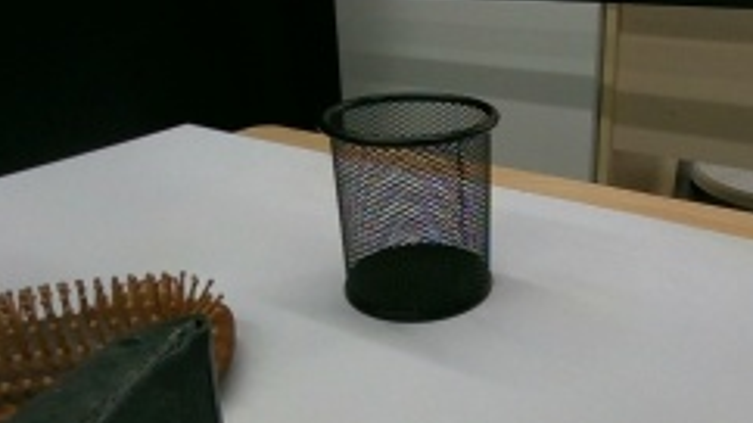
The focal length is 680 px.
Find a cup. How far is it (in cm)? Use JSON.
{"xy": [409, 138], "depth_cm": 30.0}
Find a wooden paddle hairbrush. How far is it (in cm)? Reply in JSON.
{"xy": [32, 331], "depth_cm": 29.0}
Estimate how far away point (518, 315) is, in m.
0.35
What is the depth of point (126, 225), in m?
0.47
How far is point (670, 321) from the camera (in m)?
0.34
